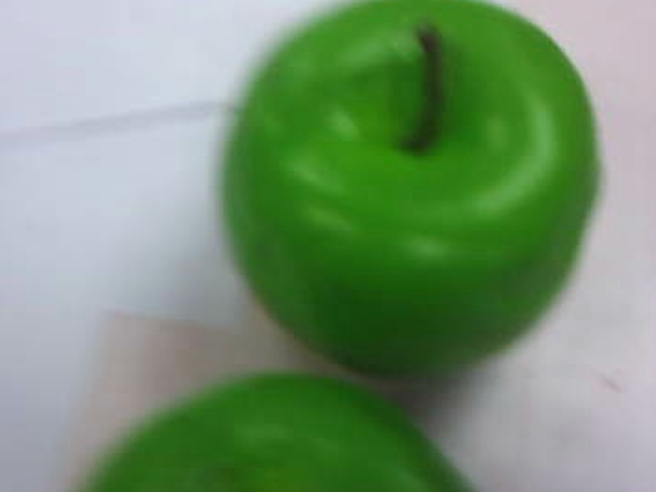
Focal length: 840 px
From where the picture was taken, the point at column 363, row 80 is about 16 cm away.
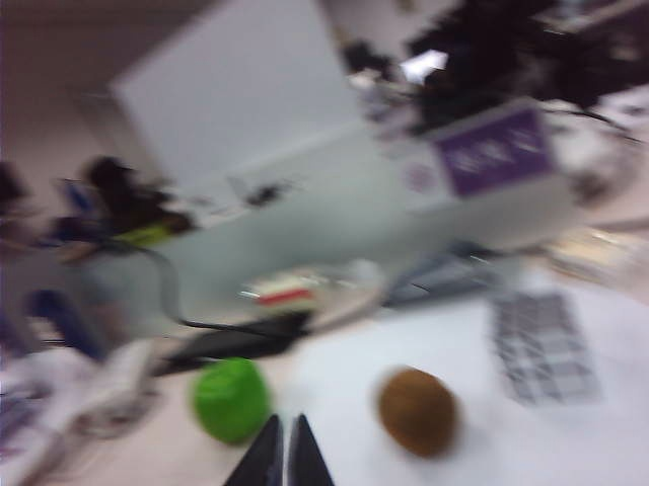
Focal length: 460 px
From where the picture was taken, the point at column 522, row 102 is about 51 cm away.
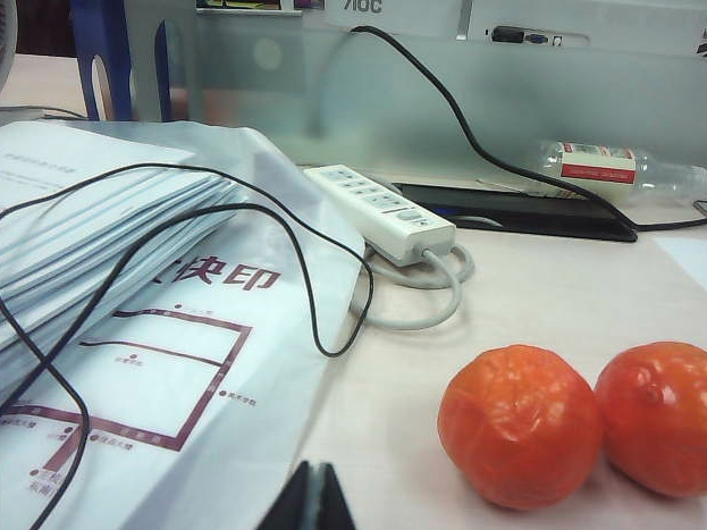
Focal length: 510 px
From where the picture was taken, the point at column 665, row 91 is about 59 cm away.
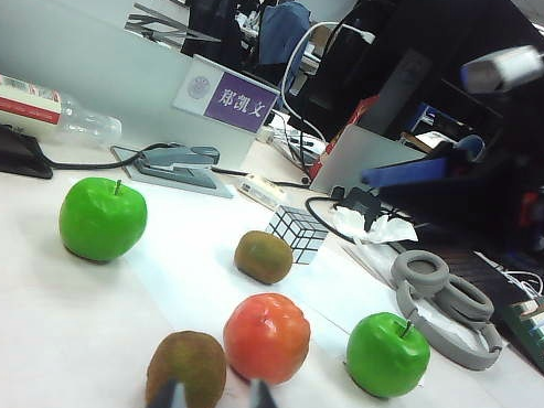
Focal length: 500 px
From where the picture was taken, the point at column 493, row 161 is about 32 cm away.
